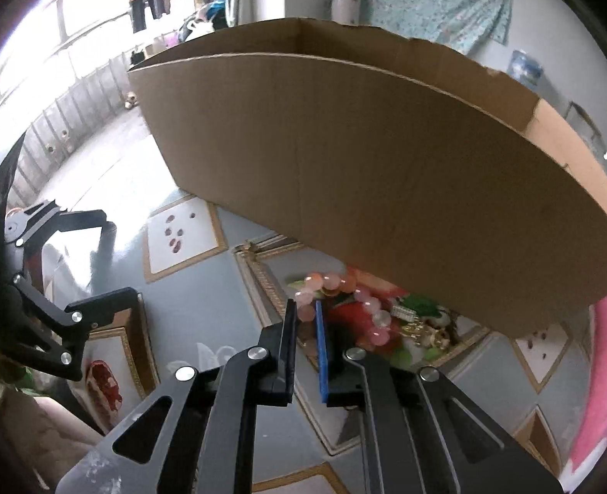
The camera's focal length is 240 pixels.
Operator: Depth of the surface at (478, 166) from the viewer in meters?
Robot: The depth is 0.056 metres.
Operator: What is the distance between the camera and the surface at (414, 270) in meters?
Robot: 0.116 metres.
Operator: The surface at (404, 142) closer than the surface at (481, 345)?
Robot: yep
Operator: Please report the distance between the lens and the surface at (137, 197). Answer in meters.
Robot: Looks like 0.183 metres.
